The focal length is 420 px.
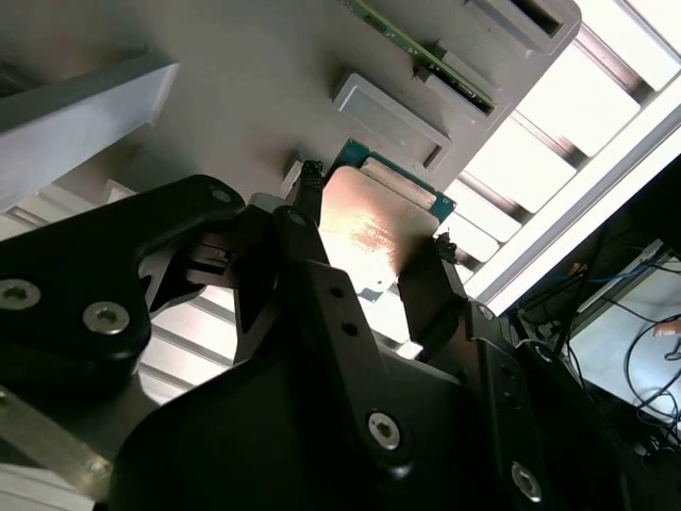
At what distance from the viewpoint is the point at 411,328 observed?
5.53 inches

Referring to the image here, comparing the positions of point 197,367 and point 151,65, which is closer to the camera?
point 151,65

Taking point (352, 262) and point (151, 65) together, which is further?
point (151, 65)

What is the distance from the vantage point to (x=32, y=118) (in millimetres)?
107

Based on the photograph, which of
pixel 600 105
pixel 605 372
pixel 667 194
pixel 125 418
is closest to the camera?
pixel 125 418

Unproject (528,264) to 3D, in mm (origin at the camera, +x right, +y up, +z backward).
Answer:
(115, -7, -255)

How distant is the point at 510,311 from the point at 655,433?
892mm

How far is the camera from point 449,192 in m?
0.230

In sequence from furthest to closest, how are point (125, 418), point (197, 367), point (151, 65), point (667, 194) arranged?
1. point (667, 194)
2. point (197, 367)
3. point (151, 65)
4. point (125, 418)

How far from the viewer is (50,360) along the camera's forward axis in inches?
2.23

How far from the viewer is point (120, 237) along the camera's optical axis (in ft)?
0.260

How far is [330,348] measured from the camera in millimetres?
72

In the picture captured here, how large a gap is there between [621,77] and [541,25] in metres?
0.066

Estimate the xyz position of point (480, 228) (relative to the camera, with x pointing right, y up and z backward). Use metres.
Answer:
(0.082, 0.015, -0.243)

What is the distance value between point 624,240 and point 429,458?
134.1 centimetres

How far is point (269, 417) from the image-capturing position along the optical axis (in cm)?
6.5

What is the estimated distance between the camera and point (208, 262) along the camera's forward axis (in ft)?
0.344

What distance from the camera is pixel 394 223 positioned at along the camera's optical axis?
0.145 m

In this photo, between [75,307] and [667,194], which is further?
[667,194]

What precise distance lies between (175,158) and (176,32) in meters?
0.058

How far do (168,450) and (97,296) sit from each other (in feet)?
0.091

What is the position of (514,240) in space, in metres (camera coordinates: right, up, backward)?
(0.103, 0.008, -0.246)

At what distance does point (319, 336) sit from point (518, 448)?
0.039m
